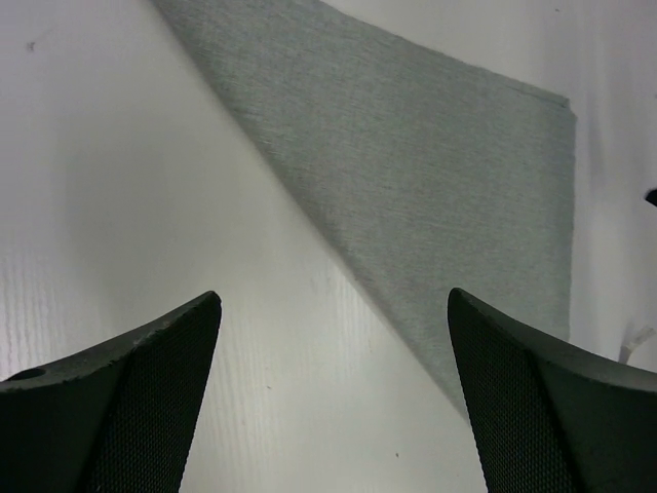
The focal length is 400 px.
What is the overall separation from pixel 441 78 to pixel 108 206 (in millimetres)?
281

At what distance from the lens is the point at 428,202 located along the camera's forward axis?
33.9cm

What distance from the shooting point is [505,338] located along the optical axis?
0.098 meters

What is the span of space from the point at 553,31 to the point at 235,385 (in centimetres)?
48.4

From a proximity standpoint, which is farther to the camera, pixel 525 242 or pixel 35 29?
pixel 525 242

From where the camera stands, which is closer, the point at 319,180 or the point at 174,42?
the point at 174,42

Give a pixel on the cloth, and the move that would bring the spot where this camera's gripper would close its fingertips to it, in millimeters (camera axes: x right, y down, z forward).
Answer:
(431,175), offset (84, -81, 191)

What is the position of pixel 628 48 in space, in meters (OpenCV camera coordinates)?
(0.395, -0.268, 0.535)

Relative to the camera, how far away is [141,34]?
0.728 feet

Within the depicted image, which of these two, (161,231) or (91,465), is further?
(161,231)

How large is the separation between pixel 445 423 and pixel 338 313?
6.10 inches

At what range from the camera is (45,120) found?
0.655ft

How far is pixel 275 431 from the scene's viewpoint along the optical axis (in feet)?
0.877

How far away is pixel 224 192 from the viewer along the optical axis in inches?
9.75

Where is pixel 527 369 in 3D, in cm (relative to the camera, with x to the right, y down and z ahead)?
(4.2, 2.6, 8.7)

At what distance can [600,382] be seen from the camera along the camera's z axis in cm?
6.8

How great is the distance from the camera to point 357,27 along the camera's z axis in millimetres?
298

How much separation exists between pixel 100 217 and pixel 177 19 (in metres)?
0.122
